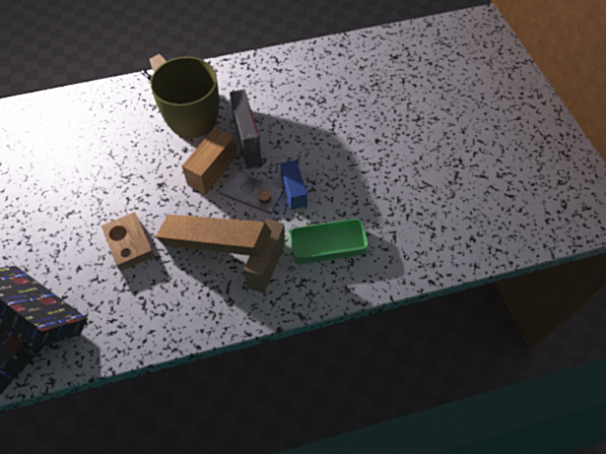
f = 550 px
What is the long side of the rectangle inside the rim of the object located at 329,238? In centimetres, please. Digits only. 12.1
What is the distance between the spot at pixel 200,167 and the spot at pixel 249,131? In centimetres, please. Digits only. 10.6
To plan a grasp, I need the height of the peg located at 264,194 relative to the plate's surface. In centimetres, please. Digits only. 1.2
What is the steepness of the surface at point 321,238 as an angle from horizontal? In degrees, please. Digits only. 0
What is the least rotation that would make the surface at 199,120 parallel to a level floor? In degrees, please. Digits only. 85
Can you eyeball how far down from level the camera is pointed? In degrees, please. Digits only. 60
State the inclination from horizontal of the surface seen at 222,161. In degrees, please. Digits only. 90
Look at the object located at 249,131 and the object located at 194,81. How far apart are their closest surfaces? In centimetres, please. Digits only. 2.2
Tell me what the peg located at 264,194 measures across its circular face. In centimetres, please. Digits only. 2.3
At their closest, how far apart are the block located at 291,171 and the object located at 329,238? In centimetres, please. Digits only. 4.8
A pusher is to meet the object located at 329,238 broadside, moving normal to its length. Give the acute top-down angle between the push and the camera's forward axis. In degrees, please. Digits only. 10
